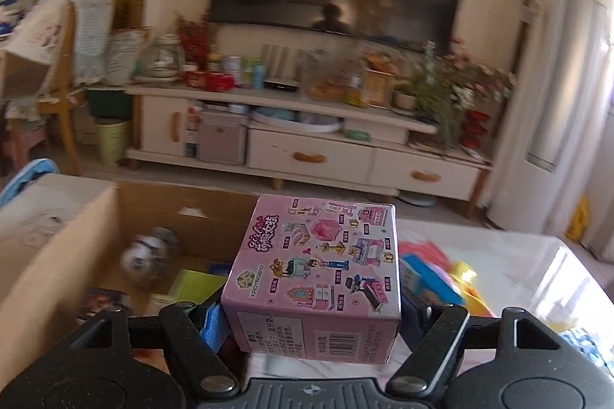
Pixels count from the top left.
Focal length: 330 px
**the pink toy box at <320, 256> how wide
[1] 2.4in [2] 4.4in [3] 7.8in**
1

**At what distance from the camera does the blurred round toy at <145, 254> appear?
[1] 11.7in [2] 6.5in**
1

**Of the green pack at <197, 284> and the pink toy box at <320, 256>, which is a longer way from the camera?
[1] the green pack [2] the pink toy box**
1

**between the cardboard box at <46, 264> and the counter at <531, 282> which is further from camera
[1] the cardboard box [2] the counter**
2

